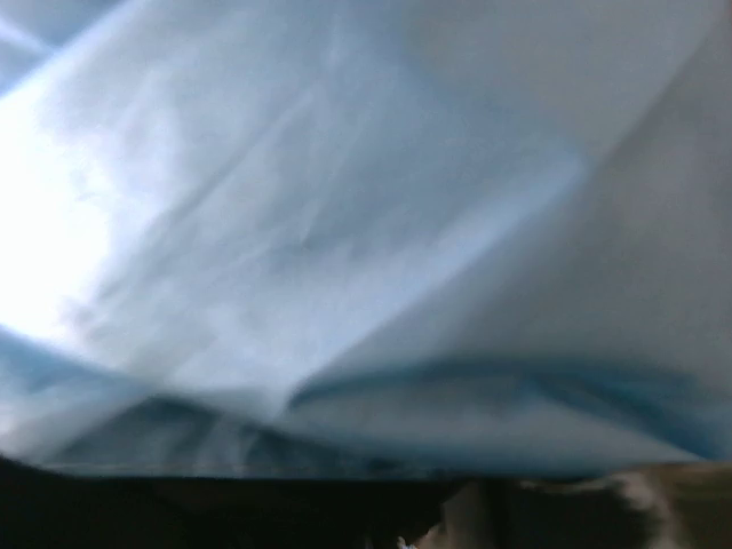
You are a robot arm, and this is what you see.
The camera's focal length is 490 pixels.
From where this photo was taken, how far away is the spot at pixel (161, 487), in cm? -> 5.4 centimetres.
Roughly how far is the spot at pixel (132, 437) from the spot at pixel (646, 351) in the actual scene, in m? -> 0.072 metres.
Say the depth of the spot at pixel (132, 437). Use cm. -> 6.8 centimetres.
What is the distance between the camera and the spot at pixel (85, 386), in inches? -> 2.7 inches.
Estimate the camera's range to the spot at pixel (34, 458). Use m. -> 0.067 metres.
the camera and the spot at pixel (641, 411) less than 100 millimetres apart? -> Yes.
